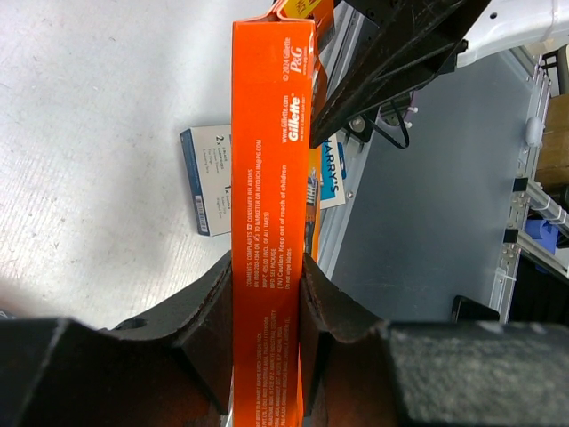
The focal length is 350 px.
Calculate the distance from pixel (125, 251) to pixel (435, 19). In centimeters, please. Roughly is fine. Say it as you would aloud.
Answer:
Thirty-three centimetres
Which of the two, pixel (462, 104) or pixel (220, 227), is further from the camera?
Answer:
Pixel (462, 104)
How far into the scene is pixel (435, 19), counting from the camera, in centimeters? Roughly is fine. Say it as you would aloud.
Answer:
Thirteen centimetres
